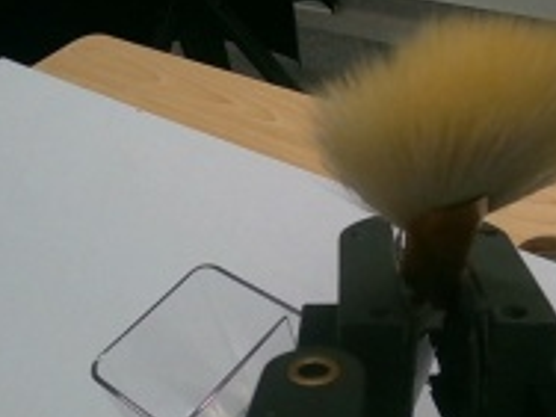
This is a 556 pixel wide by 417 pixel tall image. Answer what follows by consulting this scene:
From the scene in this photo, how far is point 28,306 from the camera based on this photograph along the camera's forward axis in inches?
16.09

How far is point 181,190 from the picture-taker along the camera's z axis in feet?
1.517

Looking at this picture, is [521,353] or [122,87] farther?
[122,87]

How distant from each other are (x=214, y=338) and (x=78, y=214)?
0.226 meters

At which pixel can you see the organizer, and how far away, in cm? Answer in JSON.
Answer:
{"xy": [196, 356], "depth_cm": 27.0}

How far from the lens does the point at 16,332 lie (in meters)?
0.394

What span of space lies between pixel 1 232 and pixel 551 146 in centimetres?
44.8

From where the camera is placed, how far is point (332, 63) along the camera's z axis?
1820 mm

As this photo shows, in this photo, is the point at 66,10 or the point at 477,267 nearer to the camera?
the point at 477,267

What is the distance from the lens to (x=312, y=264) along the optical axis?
387 mm

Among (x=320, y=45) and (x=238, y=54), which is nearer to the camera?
(x=238, y=54)

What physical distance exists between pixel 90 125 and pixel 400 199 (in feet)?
1.624

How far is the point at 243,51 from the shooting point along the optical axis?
60.97 inches

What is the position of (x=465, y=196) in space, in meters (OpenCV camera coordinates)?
(0.024, -0.002, 0.080)

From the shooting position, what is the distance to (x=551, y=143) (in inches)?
3.01

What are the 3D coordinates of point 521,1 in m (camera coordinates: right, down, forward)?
(0.641, -0.544, 1.646)

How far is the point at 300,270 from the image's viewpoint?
38.6cm

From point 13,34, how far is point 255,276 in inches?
35.84
